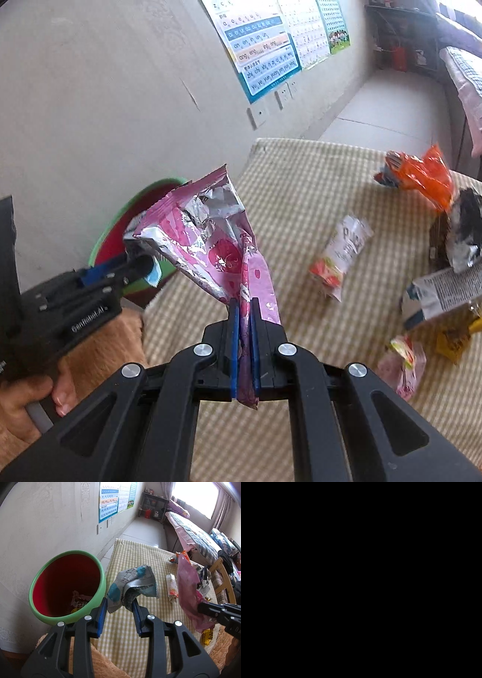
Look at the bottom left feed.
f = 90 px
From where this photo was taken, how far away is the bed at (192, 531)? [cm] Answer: 69.2 centimeters
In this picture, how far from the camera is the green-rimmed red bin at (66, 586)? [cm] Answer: 36.3 centimeters
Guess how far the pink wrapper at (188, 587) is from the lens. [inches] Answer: 3.7 inches
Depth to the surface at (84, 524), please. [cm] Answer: 47.8 centimeters
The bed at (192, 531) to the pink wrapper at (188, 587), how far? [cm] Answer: 106.6 centimeters
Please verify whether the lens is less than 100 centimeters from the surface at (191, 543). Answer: yes
